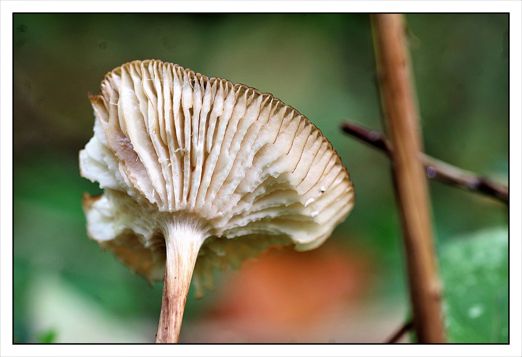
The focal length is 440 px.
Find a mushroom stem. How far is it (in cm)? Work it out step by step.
Location: (177, 273)
Endpoints: (167, 342), (187, 218)
Span in the image = √((187 − 167)² + (342 − 218)²) = 126 px
Physical span ≈ 1.8 cm
Depth = focal length × physical span / span in the image = 440 × 1.8 / 126 = 6.3 cm
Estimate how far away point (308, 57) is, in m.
0.103
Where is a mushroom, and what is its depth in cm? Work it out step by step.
Location: (202, 178)
Endpoints: (79, 155), (353, 203)
Span in the image = √((353 − 79)² + (203 − 155)²) = 278 px
Physical span ≈ 3.9 cm
Depth = focal length × physical span / span in the image = 440 × 3.9 / 278 = 6.2 cm
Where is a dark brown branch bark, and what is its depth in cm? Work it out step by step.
Location: (409, 175)
Endpoints: (388, 13), (432, 342)
Span in the image = √((432 − 388)² + (342 − 13)²) = 332 px
Physical span ≈ 5.5 cm
Depth = focal length × physical span / span in the image = 440 × 5.5 / 332 = 7.3 cm
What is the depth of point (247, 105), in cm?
5.9
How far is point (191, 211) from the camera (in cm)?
6.3
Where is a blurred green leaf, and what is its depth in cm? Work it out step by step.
Location: (476, 287)
Endpoints: (475, 341), (478, 232)
Span in the image = √((478 − 475)² + (341 − 232)²) = 109 px
Physical span ≈ 2.3 cm
Depth = focal length × physical span / span in the image = 440 × 2.3 / 109 = 9.3 cm
